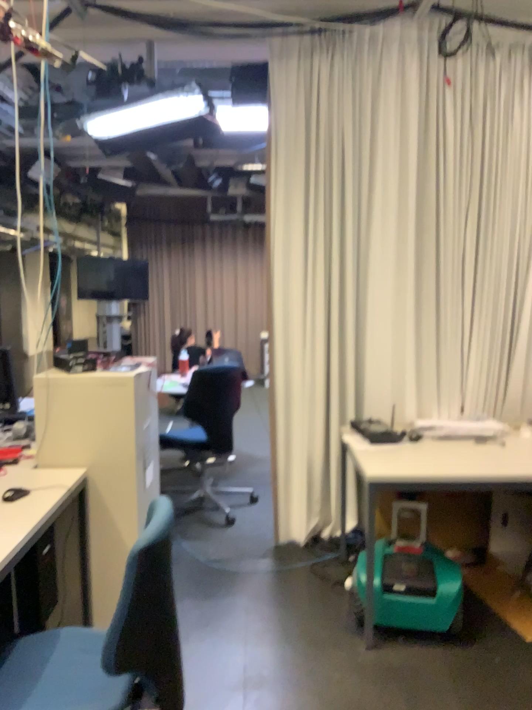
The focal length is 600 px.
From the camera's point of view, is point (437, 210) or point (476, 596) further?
point (437, 210)

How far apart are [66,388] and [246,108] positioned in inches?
78.9

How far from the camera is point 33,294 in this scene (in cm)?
247

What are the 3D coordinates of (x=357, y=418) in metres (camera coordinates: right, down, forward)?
(0.51, 0.37, 3.36)

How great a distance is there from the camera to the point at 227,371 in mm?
3814

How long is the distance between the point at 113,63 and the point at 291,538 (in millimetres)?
2744

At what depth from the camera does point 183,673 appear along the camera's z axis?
226cm

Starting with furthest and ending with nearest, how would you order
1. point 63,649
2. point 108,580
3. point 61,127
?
1. point 108,580
2. point 61,127
3. point 63,649

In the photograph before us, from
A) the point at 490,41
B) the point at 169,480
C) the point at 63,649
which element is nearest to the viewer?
the point at 63,649

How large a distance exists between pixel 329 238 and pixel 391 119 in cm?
70

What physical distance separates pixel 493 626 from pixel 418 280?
173 centimetres

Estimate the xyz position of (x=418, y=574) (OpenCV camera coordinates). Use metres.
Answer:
(0.66, 0.96, 2.58)

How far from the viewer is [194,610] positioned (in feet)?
8.92

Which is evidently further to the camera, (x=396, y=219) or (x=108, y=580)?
(x=396, y=219)

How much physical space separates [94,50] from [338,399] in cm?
223

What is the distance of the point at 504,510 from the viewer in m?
3.19

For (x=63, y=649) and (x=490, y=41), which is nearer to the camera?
(x=63, y=649)

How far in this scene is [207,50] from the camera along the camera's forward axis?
3271mm

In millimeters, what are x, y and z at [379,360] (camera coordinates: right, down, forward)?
(633, 43, 3348)

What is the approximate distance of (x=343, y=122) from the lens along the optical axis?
315cm

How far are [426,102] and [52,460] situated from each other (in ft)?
8.41

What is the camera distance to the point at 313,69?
3111 millimetres

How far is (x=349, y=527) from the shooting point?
3414mm
